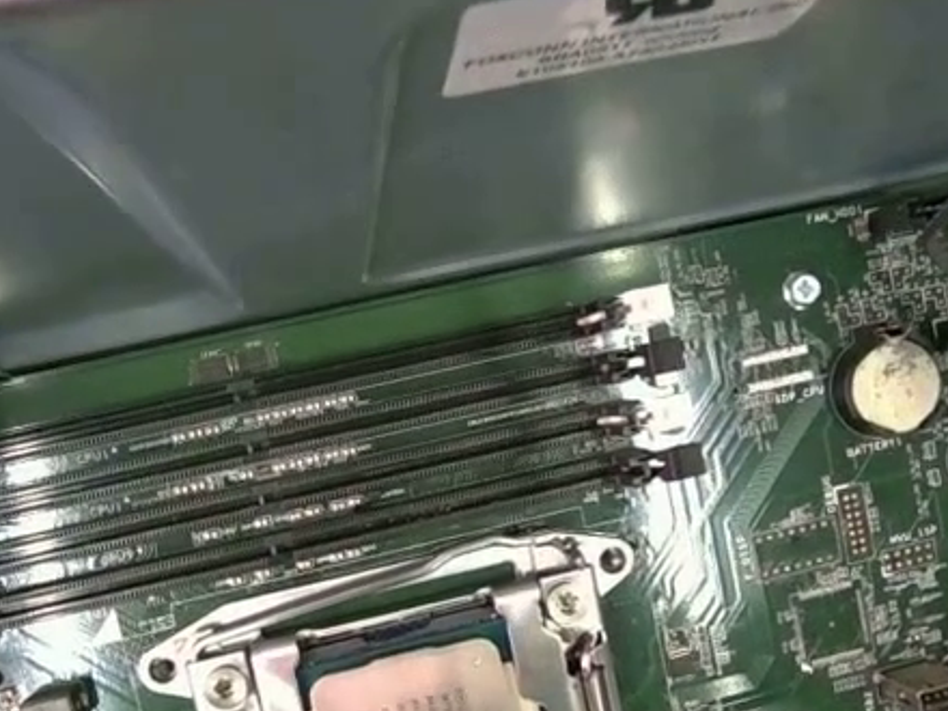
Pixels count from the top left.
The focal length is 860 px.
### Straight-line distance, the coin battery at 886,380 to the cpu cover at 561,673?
About 0.091 m.

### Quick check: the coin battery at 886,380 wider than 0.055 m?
No.

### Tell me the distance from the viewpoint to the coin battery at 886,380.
About 0.177 m.

